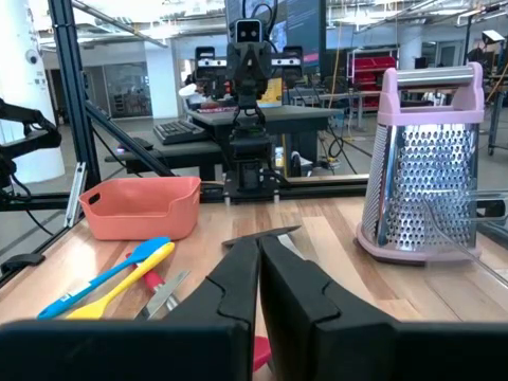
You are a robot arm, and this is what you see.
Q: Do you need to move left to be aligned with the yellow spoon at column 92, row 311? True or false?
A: true
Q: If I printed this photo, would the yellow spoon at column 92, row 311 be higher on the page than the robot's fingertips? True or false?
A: false
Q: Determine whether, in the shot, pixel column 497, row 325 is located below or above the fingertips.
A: below
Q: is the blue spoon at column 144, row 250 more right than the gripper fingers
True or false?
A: false
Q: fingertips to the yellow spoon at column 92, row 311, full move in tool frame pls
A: 6.4 in left / 8.2 in down / 8.7 in forward
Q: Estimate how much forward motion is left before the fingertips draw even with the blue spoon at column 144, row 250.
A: 13.7 in
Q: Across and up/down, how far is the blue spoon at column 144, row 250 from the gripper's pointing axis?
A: 5.2 in left / 7.9 in down
